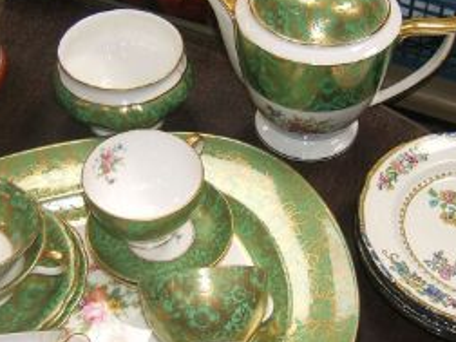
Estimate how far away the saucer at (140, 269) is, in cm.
83.7
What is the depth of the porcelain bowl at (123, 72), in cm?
94.8
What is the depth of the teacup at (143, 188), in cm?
84.1
